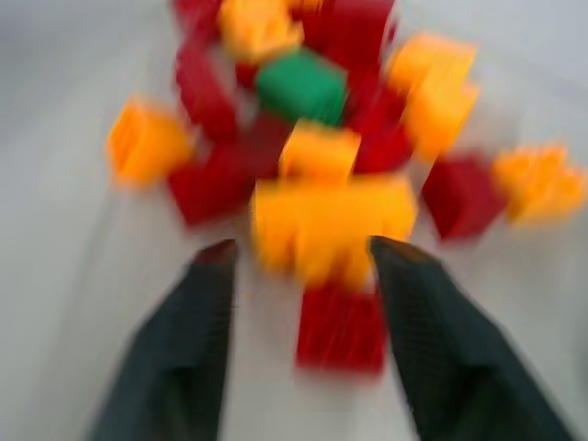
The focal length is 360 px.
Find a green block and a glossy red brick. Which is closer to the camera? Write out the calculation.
Green block: at (299, 84), depth ≈ 17.4 cm
Glossy red brick: at (342, 331), depth ≈ 11.9 cm
Comparison: 11.9 < 17.4
Answer: glossy red brick
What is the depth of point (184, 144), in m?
0.17
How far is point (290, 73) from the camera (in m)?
0.18
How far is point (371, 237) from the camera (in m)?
0.10
